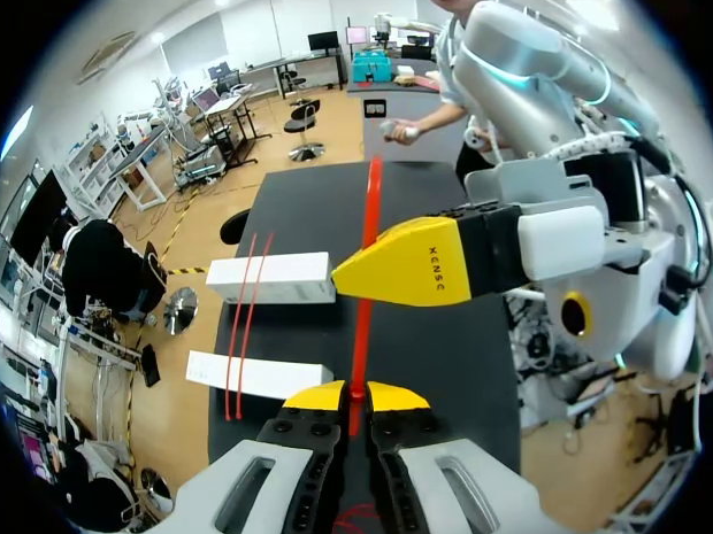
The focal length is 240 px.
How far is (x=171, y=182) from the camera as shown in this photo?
2.463m

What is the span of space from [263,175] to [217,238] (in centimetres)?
81.1

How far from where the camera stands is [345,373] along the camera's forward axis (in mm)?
452

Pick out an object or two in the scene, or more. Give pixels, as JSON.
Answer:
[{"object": "red tape", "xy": [361, 331]}]

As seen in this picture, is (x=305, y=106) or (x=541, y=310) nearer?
(x=541, y=310)

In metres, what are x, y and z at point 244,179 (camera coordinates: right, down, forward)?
(-1.133, -0.895, 2.175)

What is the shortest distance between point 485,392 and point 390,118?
174.2 cm

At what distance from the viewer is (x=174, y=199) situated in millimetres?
2215

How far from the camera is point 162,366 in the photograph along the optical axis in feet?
3.962

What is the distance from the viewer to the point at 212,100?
66.08 inches

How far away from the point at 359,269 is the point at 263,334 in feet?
1.615

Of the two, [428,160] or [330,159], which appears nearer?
[428,160]

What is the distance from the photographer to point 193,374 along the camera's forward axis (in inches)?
13.94

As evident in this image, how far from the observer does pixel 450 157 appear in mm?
1747

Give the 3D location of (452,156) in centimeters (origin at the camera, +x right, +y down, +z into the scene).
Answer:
(77.5, -90.9, 173.4)

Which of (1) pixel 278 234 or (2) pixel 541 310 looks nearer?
(1) pixel 278 234

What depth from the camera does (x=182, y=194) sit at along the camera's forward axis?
7.320 feet

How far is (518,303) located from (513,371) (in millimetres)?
835
